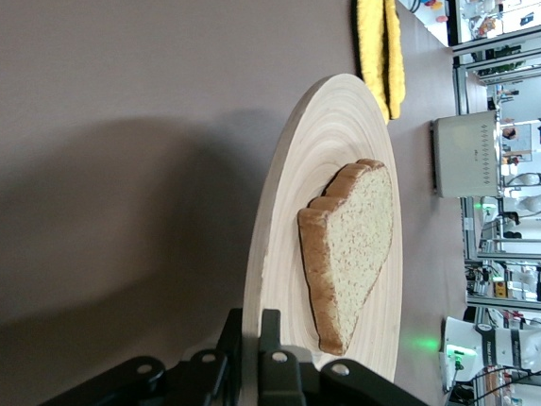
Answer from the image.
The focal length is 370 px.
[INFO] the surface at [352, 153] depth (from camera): 0.266 m.
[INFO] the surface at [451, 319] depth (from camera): 1.171 m.
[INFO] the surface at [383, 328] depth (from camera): 0.318 m.
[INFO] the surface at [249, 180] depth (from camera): 0.329 m.
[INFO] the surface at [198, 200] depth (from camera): 0.273 m.
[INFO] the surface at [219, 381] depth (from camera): 0.104 m.
